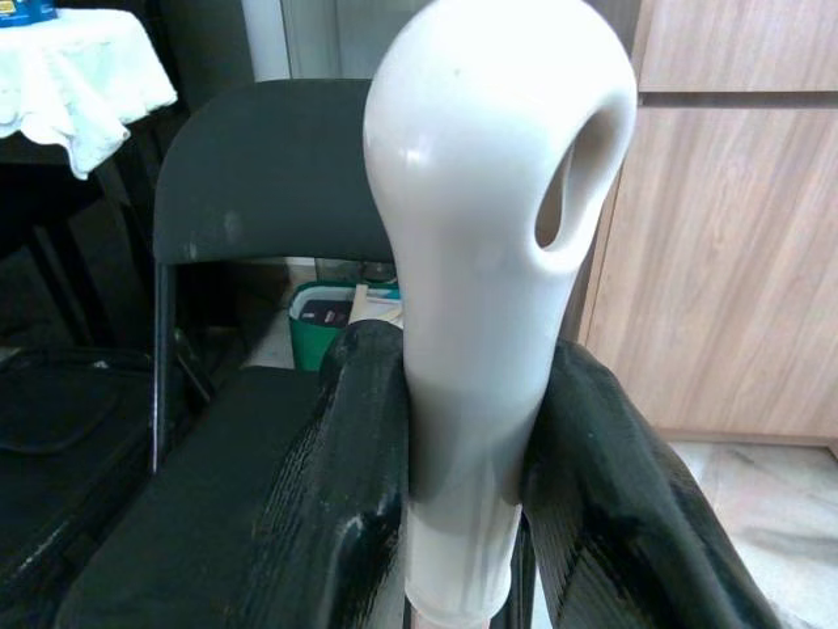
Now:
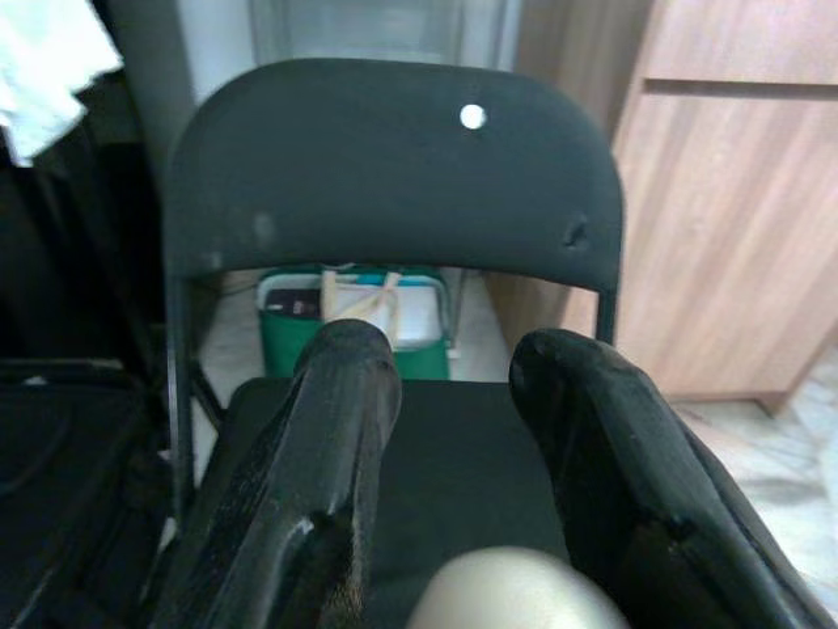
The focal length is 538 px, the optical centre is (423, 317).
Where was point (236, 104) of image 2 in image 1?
[213, 118]
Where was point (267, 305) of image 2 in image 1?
[302, 314]
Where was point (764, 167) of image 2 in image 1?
[789, 181]
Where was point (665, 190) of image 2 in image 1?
[676, 206]
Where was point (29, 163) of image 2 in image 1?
[86, 176]
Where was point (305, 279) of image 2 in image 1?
[341, 292]
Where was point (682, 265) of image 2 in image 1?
[706, 287]
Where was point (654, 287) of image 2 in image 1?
[676, 310]
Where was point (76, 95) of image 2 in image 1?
[128, 124]
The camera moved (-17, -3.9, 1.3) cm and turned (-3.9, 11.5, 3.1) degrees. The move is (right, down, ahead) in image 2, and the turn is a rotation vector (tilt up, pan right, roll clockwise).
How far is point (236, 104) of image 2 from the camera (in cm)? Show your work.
Same point in image 1: (213, 118)
Lens distortion: small
Corrected for the turn = (213, 118) rotated by (3.9, -11.5, -3.1) degrees = (53, 66)
Shift in x = 53 - 236 = -183 px
Pixels from centre = 53 - 423 = -370 px
Depth = (focal length * move right - pixels from centre * move ahead) / shift = (538 * (-17) - (-370) * 1.3) / (-183) = (-9146 - (-481)) / (-183) = -8665 / (-183) = 47.3 cm
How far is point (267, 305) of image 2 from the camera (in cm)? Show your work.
Same point in image 1: (302, 314)
Lens distortion: small
Corrected for the turn = (302, 314) rotated by (3.9, -11.5, -3.1) degrees = (180, 286)
Shift in x = 180 - 267 = -87 px
Pixels from centre = 180 - 423 = -243 px
Depth = (focal length * move right - pixels from centre * move ahead) / shift = (538 * (-17) - (-243) * 1.3) / (-87) = (-9146 - (-315.9)) / (-87) = -8830.1 / (-87) = 101.5 cm
